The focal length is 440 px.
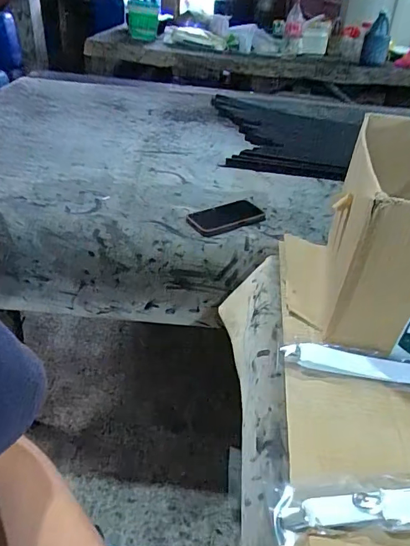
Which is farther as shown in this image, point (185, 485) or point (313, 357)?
point (185, 485)

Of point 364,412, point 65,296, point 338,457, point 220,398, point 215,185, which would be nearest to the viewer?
point 338,457

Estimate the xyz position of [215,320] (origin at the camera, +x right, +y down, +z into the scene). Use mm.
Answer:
(21, 100, 908)

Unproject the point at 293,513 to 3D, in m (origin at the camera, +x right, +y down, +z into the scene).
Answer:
(0.088, 0.238, 0.432)

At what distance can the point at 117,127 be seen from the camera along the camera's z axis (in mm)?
1340

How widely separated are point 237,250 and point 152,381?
2.885 feet

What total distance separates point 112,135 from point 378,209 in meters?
0.94

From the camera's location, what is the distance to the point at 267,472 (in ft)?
1.55

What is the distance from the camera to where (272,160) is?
3.949ft

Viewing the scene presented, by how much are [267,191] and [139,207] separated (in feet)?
1.03

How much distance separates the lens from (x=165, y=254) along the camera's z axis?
83.1 centimetres

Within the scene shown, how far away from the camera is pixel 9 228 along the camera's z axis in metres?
0.84

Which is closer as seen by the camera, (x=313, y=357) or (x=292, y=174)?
(x=313, y=357)

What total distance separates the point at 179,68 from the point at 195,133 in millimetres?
1487

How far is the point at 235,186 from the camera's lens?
1.06 metres

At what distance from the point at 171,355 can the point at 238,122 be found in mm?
860

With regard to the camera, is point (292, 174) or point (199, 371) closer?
point (292, 174)

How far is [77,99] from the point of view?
1476 mm

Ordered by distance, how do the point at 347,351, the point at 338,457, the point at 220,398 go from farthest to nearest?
the point at 220,398
the point at 347,351
the point at 338,457

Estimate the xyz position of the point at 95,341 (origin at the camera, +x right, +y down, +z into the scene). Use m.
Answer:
(-0.411, 0.257, 1.635)

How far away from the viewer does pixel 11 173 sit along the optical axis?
1.00 metres

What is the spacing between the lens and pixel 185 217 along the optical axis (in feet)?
3.01

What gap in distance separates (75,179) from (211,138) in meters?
0.49
